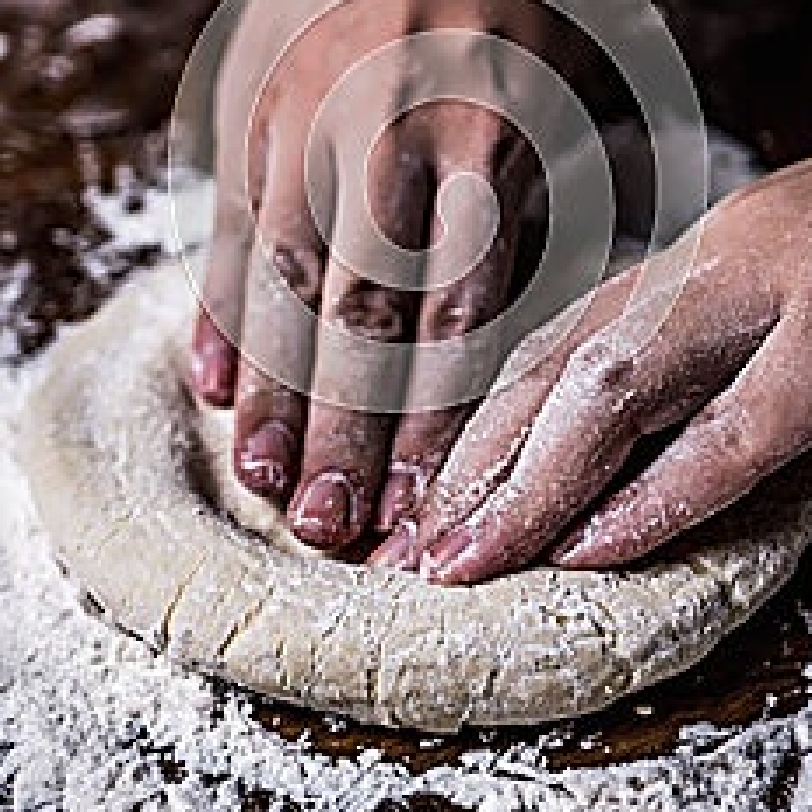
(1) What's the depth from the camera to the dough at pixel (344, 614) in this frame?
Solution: From where the picture was taken, the dough at pixel (344, 614) is about 88.0 cm away.
